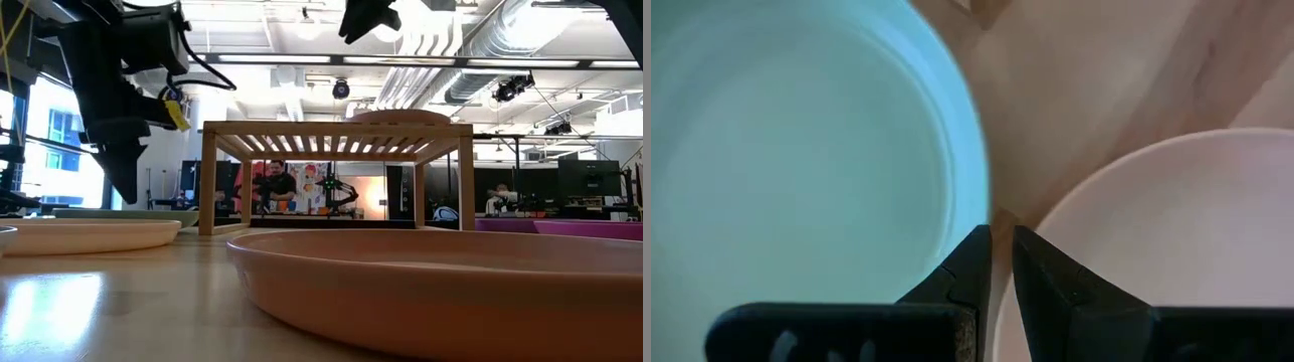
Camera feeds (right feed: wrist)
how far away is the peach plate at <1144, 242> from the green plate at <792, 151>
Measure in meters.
I'd say 0.172 meters.
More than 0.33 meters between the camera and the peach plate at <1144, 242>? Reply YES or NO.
NO.
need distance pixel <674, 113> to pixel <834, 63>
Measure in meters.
My estimate is 0.090 meters.
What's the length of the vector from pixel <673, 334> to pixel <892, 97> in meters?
Looks like 0.166 meters.
